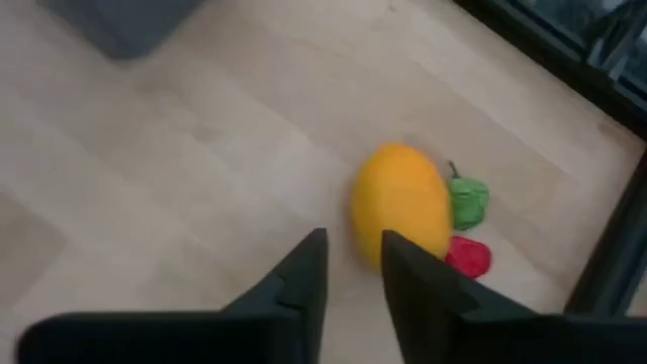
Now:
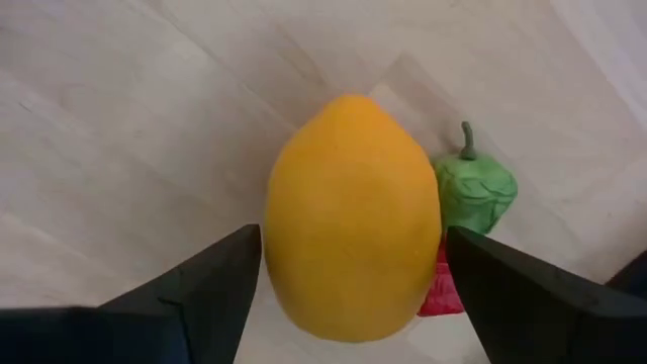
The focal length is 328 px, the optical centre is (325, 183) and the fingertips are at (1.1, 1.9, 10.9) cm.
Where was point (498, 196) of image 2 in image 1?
[478, 193]
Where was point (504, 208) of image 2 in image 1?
[484, 201]
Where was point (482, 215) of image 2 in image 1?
[472, 205]
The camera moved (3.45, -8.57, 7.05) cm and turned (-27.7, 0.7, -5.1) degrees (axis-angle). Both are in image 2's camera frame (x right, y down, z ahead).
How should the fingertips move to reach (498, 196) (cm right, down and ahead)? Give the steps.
In image 1: (478, 193)
Lens distortion: small
Without the rotation = (478, 193) rotated by (27.7, -0.7, 5.1) degrees = (494, 40)
Disparity in y = 40 − 196 = -156 px
Pixels from centre = 40 − 183 = -143 px
Depth = (focal length × move down − pixels from centre × move ahead) / disparity = (328 × (-8.57) − (-143) × 7.05) / (-156) = (-2810.96 − (-1008.15)) / (-156) = -1802.81 / (-156) = 11.6 cm
Right of the camera = (x − centre x) × depth / focal length = (498 − 325) × 11.6 / 328 = 6.1 cm
Down from the camera = (y − centre y) × depth / focal length = (196 − 183) × 11.6 / 328 = 0.5 cm
From the fingertips = (right, down, depth) − fingertips = (6.1, 0.5, 11.6) − (1.1, 1.9, 10.9) = (5.0, -1.4, 0.7) cm
If I closed now, would that point be between the fingertips? no
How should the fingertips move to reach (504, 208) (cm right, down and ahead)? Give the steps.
In image 1: (484, 201)
Lens distortion: small
Without the rotation = (484, 201) rotated by (27.7, -0.7, 5.1) degrees = (497, 50)
Disparity in y = 50 − 208 = -158 px
Pixels from centre = 50 − 183 = -133 px
Depth = (focal length × move down − pixels from centre × move ahead) / disparity = (328 × (-8.57) − (-133) × 7.05) / (-158) = (-2810.96 − (-937.65)) / (-158) = -1873.31 / (-158) = 11.9 cm
Right of the camera = (x − centre x) × depth / focal length = (504 − 325) × 11.9 / 328 = 6.5 cm
Down from the camera = (y − centre y) × depth / focal length = (208 − 183) × 11.9 / 328 = 0.9 cm
From the fingertips = (right, down, depth) − fingertips = (6.5, 0.9, 11.9) − (1.1, 1.9, 10.9) = (5.4, -1.0, 1.0) cm
If I closed now, would that point be between the fingertips? no
